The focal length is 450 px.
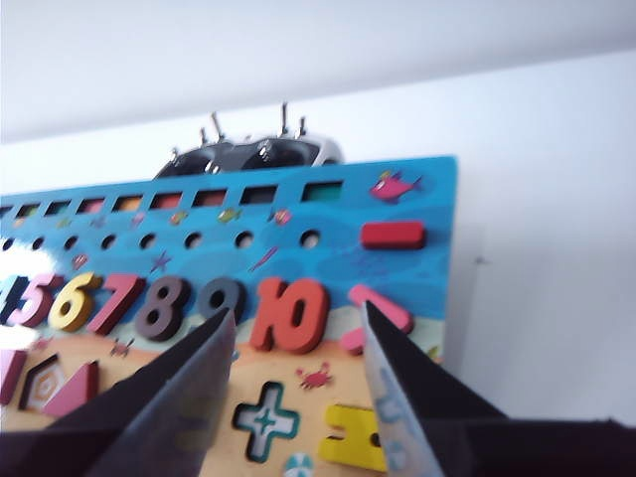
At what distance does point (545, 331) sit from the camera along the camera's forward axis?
0.769ft

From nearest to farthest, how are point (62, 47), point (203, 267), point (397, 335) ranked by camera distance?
point (397, 335), point (203, 267), point (62, 47)

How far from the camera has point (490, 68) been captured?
1.702 ft

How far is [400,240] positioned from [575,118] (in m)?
0.243

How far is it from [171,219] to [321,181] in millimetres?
112

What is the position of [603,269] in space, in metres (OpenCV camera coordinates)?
(0.156, 0.018, 0.254)

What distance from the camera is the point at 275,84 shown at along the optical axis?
61.4 cm

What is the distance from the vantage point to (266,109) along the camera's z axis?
0.594 meters

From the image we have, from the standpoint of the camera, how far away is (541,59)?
1.629 ft

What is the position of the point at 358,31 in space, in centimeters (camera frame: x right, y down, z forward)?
(4.1, -24.2, 53.4)

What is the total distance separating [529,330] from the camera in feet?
0.779

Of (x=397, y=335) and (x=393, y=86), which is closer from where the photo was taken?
(x=397, y=335)

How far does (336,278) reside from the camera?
24.1 centimetres

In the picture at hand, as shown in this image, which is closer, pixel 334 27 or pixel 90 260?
pixel 90 260

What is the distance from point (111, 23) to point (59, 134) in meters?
0.264

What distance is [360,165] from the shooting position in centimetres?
27.6

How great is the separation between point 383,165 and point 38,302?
247 millimetres

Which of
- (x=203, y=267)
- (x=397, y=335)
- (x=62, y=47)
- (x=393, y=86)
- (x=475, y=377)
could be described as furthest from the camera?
(x=62, y=47)

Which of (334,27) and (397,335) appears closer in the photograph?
(397,335)

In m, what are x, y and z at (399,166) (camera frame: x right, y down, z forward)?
(0.045, -0.041, 0.264)

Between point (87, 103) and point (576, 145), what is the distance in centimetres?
69.6

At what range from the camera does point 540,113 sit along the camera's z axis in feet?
1.297

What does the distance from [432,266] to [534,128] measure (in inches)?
8.80
